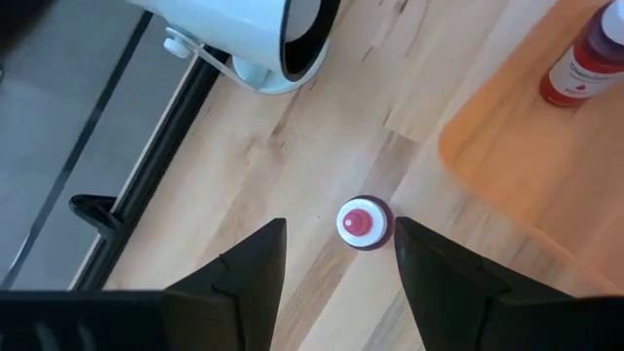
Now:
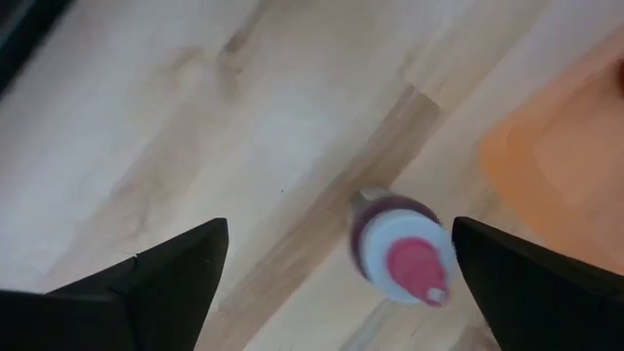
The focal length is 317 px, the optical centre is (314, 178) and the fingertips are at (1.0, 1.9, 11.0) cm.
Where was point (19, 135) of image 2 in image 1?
[163, 211]
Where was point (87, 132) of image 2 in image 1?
[199, 200]
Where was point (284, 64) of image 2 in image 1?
[308, 136]
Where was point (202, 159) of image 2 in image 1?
[265, 203]
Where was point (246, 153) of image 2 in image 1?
[292, 195]
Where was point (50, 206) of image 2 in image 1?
[181, 249]
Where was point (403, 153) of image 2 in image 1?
[394, 178]
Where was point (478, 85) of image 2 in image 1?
[437, 121]
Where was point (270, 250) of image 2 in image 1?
[315, 260]
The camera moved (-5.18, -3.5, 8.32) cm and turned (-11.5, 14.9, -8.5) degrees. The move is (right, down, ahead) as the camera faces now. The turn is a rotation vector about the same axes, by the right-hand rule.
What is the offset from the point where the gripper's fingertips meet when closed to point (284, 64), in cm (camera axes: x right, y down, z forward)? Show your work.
Match in image 1: (308, 136)
Lens distortion: small
Corrected for the turn = (308, 136) rotated by (11.5, -14.9, 8.5) degrees = (233, 58)
Parallax in x = 233 - 284 = -51 px
Pixels from centre = 233 - 314 = -81 px
Depth = (focal length * move right - pixels from centre * move ahead) / parallax = (317 * (-5.18) - (-81) * 8.32) / (-51) = (-1642.06 - (-673.92)) / (-51) = -968.14 / (-51) = 19.0 cm
Right of the camera = (x - centre x) * depth / focal length = (284 - 314) * 19.0 / 317 = -1.8 cm
Down from the camera = (y - centre y) * depth / focal length = (64 - 178) * 19.0 / 317 = -6.8 cm
From the fingertips = (right, down, depth) - fingertips = (-1.8, -6.8, 19.0) - (1.0, 1.9, 11.0) = (-2.8, -8.7, 8.0) cm
Between the fingers? no
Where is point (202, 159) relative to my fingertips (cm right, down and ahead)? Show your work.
Match in image 1: (265, 203)
Lens distortion: small
Corrected for the turn = (265, 203) rotated by (11.5, -14.9, 8.5) degrees = (176, 124)
Parallax in y = 124 - 159 = -35 px
Pixels from centre = 124 - 178 = -54 px
Depth = (focal length * move down - pixels from centre * move ahead) / parallax = (317 * (-3.5) - (-54) * 8.32) / (-35) = (-1109.5 - (-449.28)) / (-35) = -660.22 / (-35) = 18.9 cm
Right of the camera = (x - centre x) * depth / focal length = (202 - 314) * 18.9 / 317 = -6.7 cm
Down from the camera = (y - centre y) * depth / focal length = (159 - 178) * 18.9 / 317 = -1.1 cm
From the fingertips = (right, down, depth) - fingertips = (-6.7, -1.1, 18.9) - (1.0, 1.9, 11.0) = (-7.7, -3.0, 7.9) cm
Between the fingers? no
